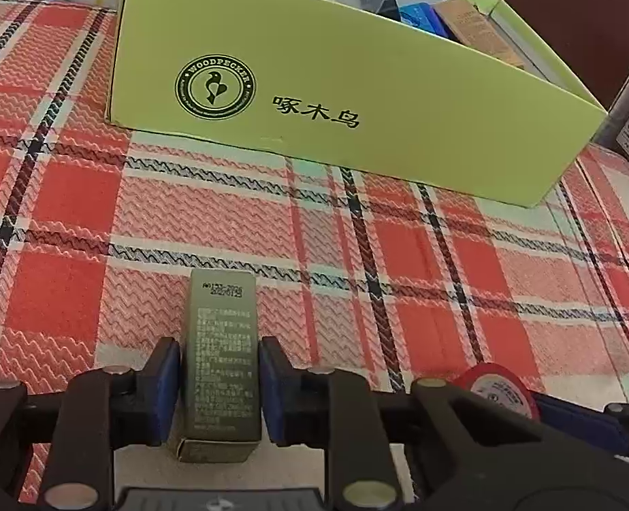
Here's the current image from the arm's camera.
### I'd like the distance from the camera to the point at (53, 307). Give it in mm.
157 mm

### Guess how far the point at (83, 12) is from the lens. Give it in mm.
286 mm

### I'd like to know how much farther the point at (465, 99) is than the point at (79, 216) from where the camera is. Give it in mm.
59 mm

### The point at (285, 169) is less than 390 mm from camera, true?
Yes

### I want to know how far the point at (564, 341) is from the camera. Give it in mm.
258 mm

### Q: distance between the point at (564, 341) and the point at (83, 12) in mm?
363 mm

